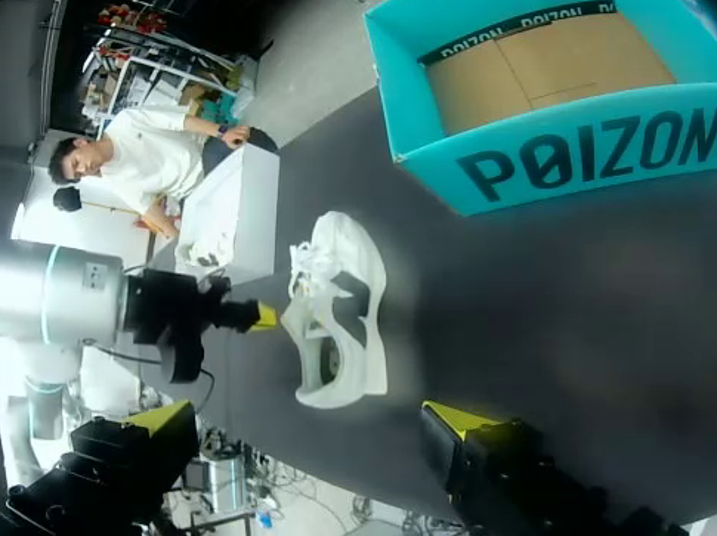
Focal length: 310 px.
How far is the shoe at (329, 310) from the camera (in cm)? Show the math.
True size ≈ 12.4 cm
Opposite edges: (287, 310), (377, 310)
Size in pixels = 377 - 287 = 90 px
Distance from the camera = focal length * true size / size in pixels = 310 * 12.4 / 90 = 42.7 cm
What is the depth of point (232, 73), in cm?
274.5
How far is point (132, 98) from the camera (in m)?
2.657
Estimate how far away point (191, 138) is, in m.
1.323
